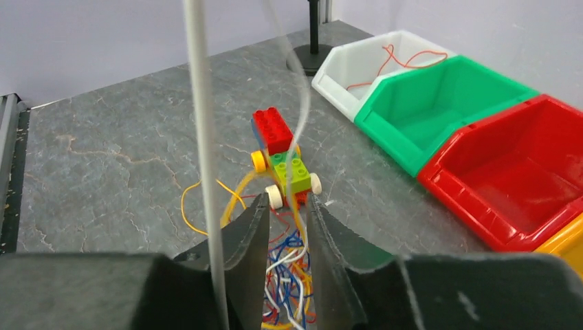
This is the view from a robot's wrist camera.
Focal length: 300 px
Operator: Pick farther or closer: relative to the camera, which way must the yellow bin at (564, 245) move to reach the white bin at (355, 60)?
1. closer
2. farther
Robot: 2. farther
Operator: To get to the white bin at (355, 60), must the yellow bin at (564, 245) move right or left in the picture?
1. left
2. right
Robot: 1. left
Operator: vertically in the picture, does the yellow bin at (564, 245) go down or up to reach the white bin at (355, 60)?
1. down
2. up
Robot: 2. up
